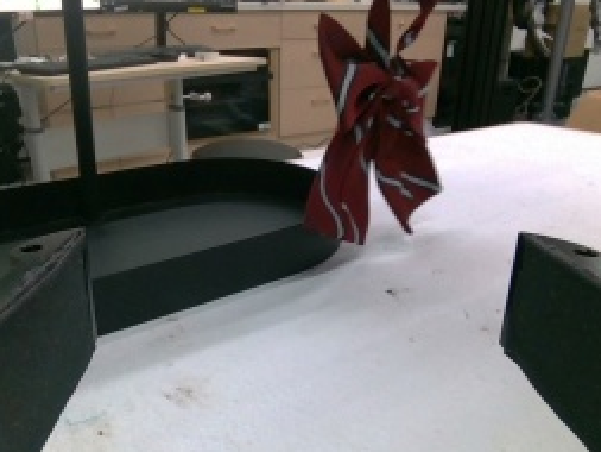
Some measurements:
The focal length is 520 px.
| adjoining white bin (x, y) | Can't see any adjoining white bin |
